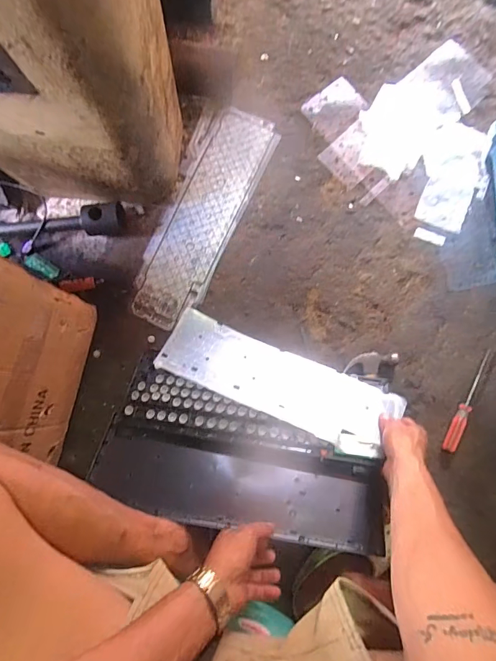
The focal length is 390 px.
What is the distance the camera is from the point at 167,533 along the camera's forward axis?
0.550 meters

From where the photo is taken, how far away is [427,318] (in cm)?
72.4

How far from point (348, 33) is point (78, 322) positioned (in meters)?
0.771

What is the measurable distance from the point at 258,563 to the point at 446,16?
1.062 meters

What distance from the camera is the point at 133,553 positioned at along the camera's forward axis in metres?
0.485

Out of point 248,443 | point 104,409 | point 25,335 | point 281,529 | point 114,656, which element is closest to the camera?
point 114,656

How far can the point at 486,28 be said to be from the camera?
0.773 m

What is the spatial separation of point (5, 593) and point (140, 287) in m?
0.518

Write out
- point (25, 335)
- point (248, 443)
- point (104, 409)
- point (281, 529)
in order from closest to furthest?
point (25, 335) → point (281, 529) → point (248, 443) → point (104, 409)

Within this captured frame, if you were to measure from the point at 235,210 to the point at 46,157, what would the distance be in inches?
13.07

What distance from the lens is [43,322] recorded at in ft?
1.741

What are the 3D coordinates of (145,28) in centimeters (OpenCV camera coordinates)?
(-12.3, -36.1, 46.1)

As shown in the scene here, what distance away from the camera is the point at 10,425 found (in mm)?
510

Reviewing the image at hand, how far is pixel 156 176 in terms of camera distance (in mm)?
660

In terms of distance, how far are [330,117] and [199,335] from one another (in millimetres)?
502

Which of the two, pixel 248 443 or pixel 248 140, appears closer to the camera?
pixel 248 443

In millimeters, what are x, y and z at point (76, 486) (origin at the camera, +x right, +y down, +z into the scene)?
(-190, 173, 428)

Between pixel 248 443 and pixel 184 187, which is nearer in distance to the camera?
pixel 248 443

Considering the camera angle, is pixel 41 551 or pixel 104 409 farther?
pixel 104 409

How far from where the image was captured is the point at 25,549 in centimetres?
35.2

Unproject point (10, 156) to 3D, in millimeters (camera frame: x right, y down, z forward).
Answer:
(-358, -263, 582)

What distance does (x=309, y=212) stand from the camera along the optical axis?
758 millimetres

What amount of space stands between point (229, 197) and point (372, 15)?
1.554 ft
